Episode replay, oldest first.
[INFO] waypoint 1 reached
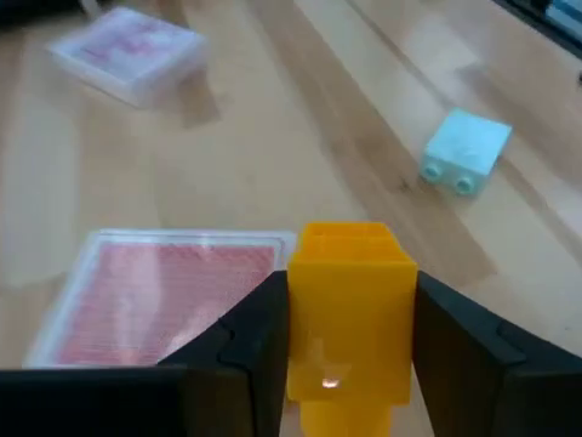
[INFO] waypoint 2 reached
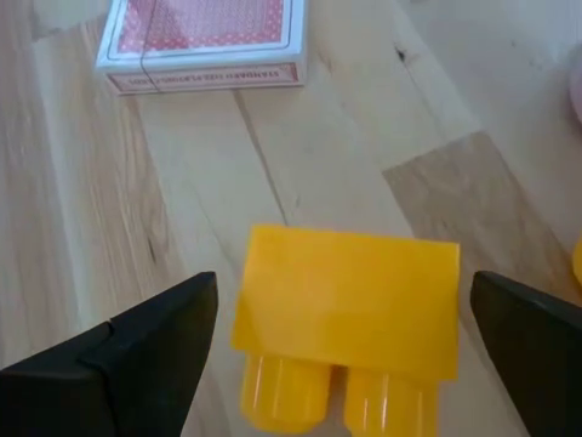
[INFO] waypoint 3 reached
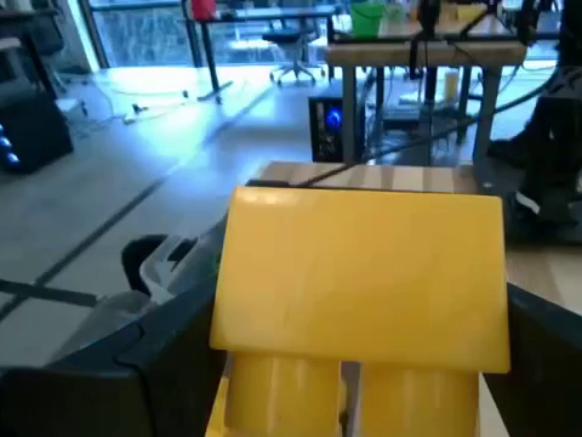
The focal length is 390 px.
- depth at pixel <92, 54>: 526.0 centimetres.
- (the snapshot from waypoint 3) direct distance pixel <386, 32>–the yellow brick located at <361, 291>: 180.3 centimetres.
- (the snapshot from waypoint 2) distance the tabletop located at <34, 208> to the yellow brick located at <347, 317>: 14.9 centimetres.
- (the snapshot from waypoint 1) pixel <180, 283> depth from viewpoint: 15.5 centimetres.
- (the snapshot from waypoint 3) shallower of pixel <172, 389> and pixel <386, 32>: Pixel <172, 389>.
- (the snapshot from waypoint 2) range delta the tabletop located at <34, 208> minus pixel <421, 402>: 7.4 centimetres.
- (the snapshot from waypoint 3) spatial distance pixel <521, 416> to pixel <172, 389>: 6.9 centimetres.
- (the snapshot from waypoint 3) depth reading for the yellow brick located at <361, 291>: 8.0 centimetres.
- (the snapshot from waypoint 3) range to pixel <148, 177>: 280.0 centimetres.
